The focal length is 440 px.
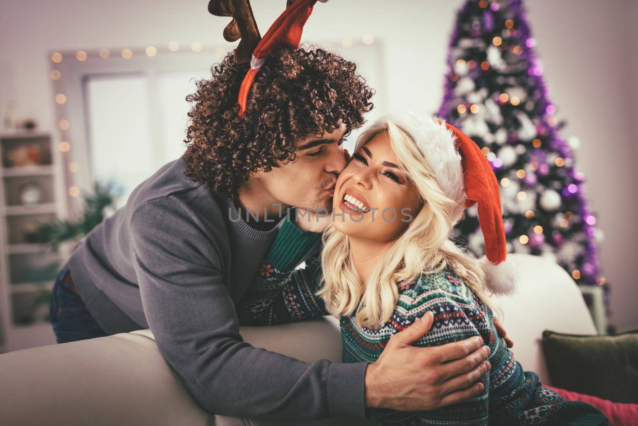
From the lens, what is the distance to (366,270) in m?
1.33

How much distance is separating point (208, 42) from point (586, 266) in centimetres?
405

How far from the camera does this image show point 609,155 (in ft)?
15.1

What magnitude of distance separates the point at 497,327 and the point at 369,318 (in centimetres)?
45

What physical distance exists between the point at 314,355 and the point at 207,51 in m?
4.04

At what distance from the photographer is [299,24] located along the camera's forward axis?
1272mm

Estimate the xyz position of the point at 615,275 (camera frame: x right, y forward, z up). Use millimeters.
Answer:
(3077, 4594, -650)

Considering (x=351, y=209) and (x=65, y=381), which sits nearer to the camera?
(x=65, y=381)

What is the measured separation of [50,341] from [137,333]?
4058 mm

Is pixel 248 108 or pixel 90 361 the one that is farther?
pixel 248 108

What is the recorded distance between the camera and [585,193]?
3484mm

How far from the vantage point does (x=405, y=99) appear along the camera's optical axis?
187 inches

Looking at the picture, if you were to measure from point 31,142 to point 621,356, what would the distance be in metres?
5.05

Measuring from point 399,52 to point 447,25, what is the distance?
58cm

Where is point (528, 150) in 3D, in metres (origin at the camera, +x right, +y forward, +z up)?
(1.60, 3.38, 0.47)

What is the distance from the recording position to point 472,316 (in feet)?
3.55

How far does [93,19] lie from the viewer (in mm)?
4512

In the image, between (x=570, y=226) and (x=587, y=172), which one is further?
(x=587, y=172)

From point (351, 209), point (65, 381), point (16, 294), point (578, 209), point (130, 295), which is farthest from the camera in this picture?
point (16, 294)

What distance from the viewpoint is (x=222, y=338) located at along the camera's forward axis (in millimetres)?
1043

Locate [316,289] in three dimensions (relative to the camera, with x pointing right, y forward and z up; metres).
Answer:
(-0.01, 1.49, -0.26)

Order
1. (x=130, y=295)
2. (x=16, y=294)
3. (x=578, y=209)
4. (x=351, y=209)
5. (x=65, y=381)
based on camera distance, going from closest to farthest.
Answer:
(x=65, y=381) → (x=351, y=209) → (x=130, y=295) → (x=578, y=209) → (x=16, y=294)

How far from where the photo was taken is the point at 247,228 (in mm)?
1335
